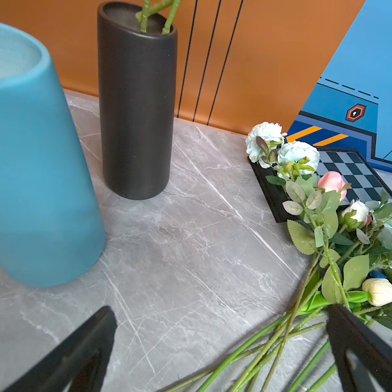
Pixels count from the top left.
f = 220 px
<question>The empty teal vase seen at (1, 153) is on the left or the right of the end effector?</question>
<answer>left</answer>
<question>What is the depth gap between the gripper fingertips and the empty teal vase seen at (1, 153), along the approach direction only (inches)? A rough figure will do.</question>
<answer>2</answer>
<question>Do the fingers need to come up or go down in the wrist cam's view to aim at the empty teal vase seen at (1, 153)?</question>
<answer>up</answer>
